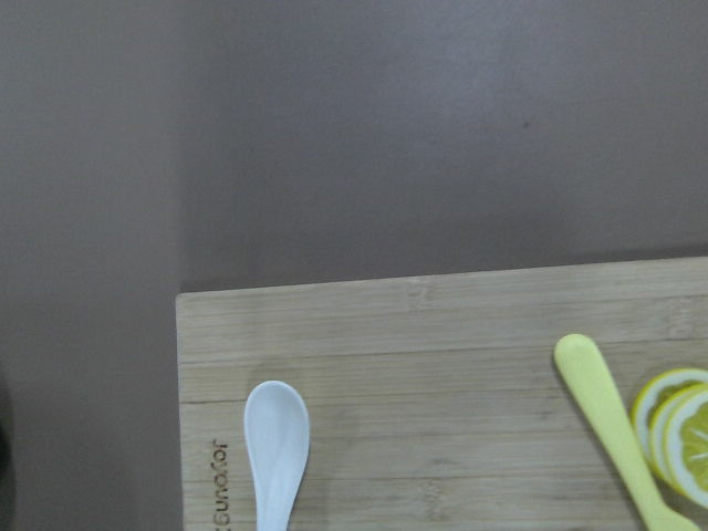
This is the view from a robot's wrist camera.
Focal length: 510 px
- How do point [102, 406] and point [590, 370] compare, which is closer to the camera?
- Point [590, 370]
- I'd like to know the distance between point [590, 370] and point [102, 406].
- 29 centimeters
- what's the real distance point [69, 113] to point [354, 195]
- 20 centimeters
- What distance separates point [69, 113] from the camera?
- 34 centimeters
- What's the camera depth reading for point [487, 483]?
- 27 centimeters
